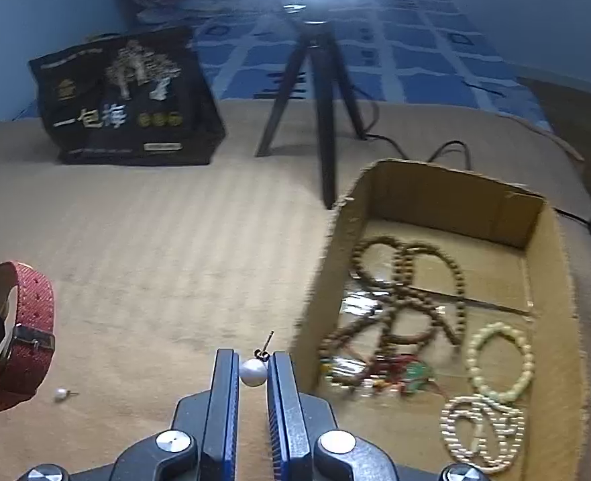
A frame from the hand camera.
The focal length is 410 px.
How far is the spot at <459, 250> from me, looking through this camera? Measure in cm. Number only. 34.6
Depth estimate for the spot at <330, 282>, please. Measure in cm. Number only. 28.1
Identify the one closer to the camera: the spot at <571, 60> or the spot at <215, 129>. spot at <215, 129>
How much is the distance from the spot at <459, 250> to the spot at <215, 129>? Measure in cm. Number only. 30.7
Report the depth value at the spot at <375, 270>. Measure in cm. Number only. 33.1
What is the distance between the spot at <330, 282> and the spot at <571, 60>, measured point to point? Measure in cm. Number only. 179.3
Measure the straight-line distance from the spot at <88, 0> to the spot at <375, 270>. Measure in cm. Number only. 104.5
